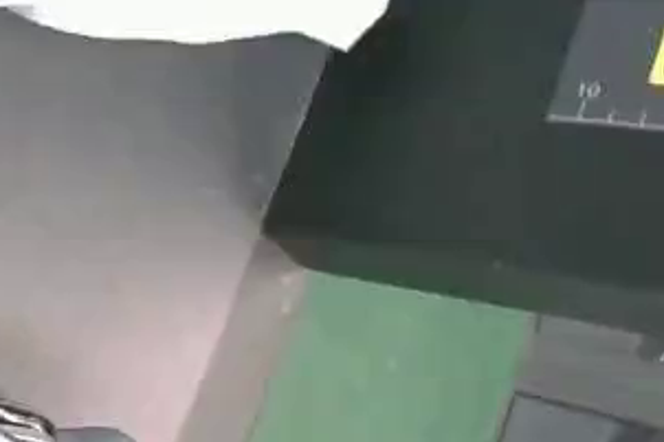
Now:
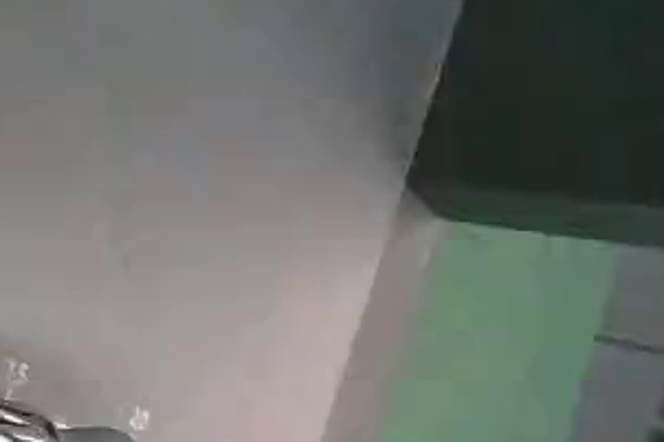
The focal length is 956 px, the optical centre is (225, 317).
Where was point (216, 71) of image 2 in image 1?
[23, 93]
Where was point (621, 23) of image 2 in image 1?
[491, 69]
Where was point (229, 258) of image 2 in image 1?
[40, 299]
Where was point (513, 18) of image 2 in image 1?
[386, 61]
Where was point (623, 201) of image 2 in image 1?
[482, 256]
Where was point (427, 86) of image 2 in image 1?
[295, 127]
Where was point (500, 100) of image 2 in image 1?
[367, 144]
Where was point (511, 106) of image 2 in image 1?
[377, 152]
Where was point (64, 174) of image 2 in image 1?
out of view
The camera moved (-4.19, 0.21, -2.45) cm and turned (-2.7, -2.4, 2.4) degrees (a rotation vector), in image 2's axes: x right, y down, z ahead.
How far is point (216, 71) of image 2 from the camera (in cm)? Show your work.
Same point in image 1: (23, 93)
Lens distortion: small
With the camera's turn undone = (23, 93) rotated by (2.7, 2.4, -2.4) degrees = (52, 55)
Shift in x = 52 - 216 = -164 px
Pixels from centre = 52 - 225 = -173 px
Depth = (focal length × move right - pixels from centre × move ahead) / shift = (956 × (-4.19) - (-173) × (-2.45)) / (-164) = (-4005.64 - 423.85) / (-164) = -4429.49 / (-164) = 27.0 cm
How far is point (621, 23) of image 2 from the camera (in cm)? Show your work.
Same point in image 1: (491, 69)
Lens distortion: small
With the camera's turn undone = (491, 69) rotated by (2.7, 2.4, -2.4) degrees = (527, 5)
Shift in x = 527 - 621 = -94 px
Pixels from centre = 527 - 225 = 302 px
Depth = (focal length × move right - pixels from centre × move ahead) / shift = (956 × (-4.19) - 302 × (-2.45)) / (-94) = (-4005.64 - (-739.9)) / (-94) = -3265.74 / (-94) = 34.7 cm
